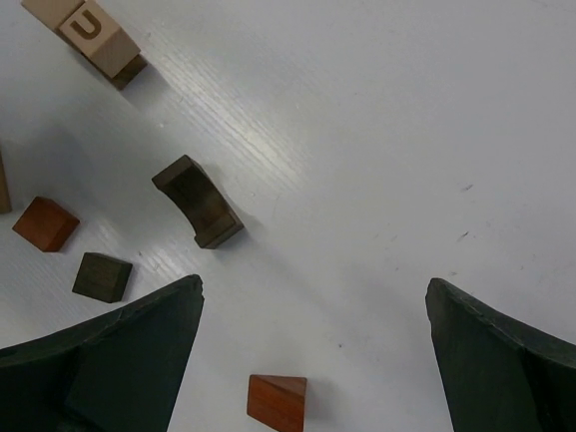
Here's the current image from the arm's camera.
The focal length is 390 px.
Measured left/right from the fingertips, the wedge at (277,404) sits 28 mm left.
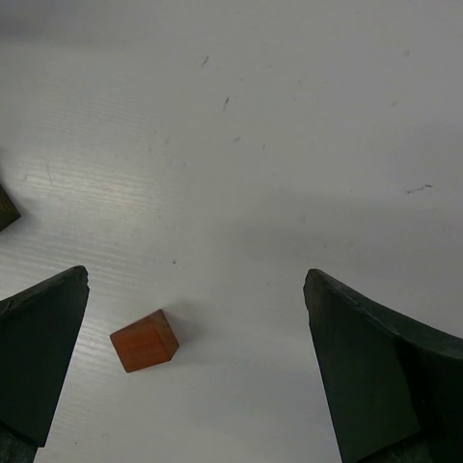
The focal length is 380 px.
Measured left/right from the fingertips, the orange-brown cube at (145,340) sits 34 mm left.
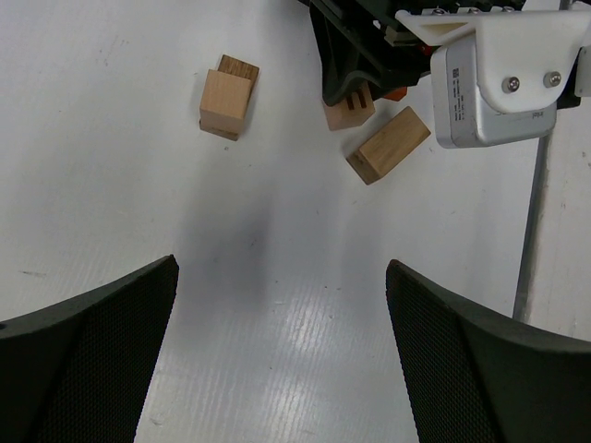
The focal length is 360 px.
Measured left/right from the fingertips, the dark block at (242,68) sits 37 mm left.
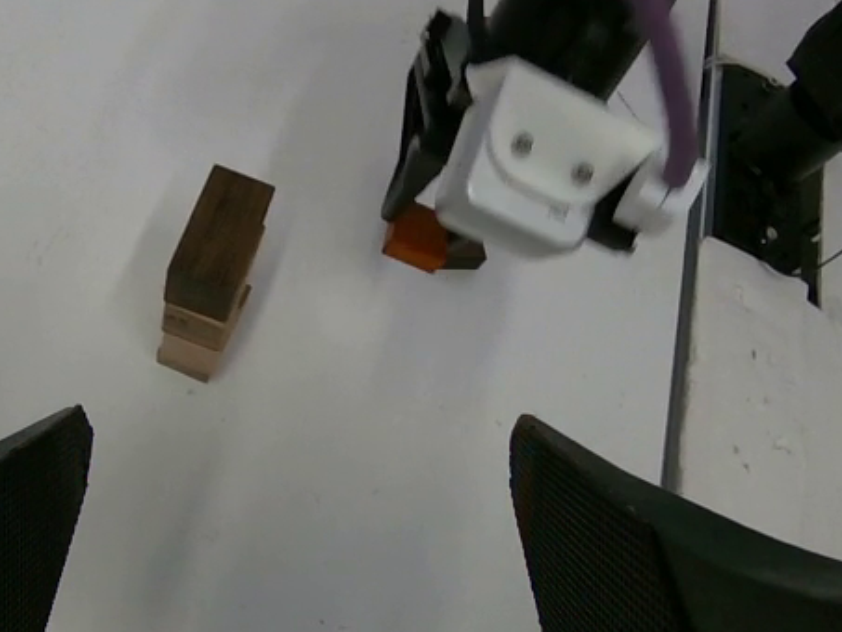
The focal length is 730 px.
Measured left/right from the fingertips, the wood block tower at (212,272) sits 42 mm left.
